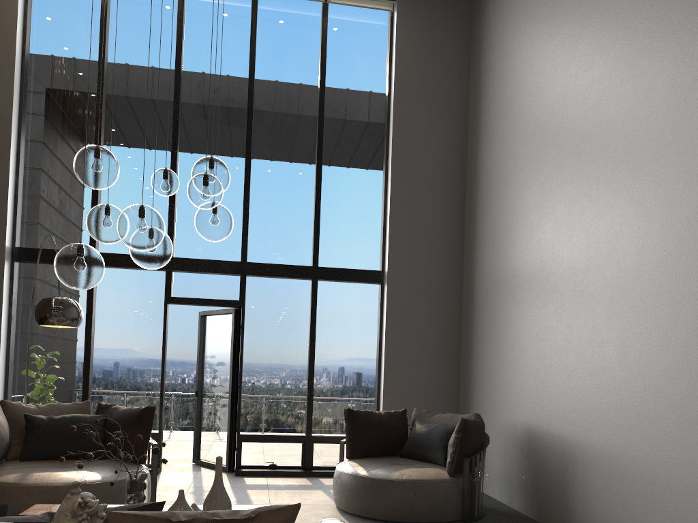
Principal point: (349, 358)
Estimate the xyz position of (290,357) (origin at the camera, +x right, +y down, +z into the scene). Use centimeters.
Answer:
(-72, -2, 727)

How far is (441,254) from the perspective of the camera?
7323 mm

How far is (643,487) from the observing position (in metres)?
3.84

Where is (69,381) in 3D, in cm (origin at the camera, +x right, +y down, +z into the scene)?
(-321, 27, 686)

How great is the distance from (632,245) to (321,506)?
337 centimetres

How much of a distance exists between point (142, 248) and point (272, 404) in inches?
171

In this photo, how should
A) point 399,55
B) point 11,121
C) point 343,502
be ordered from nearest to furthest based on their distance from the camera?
point 343,502 → point 11,121 → point 399,55

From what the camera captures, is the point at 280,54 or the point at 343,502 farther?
the point at 280,54

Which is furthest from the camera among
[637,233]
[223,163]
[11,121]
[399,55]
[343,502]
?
[399,55]

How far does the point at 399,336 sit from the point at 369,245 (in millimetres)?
1227

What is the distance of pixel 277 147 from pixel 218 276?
5.74 feet

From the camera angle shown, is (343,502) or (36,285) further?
(36,285)

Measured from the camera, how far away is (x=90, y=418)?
522 centimetres

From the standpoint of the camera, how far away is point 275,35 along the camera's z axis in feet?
24.0

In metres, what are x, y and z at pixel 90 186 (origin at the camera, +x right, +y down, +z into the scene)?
(-1.42, -0.95, 3.29)

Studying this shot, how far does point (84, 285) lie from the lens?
118 inches

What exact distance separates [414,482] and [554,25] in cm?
419

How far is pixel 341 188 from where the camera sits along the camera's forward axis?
24.3 ft

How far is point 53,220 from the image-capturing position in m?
6.87

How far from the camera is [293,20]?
7.36 m

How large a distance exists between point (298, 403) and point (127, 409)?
2407mm

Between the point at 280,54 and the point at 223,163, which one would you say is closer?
the point at 223,163

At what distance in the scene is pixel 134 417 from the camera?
5.16m
